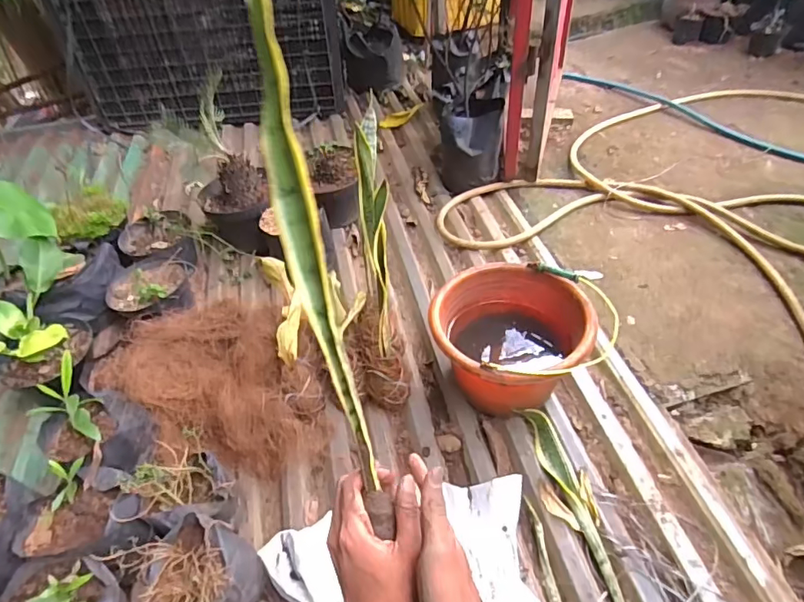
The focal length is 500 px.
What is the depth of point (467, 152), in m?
1.337
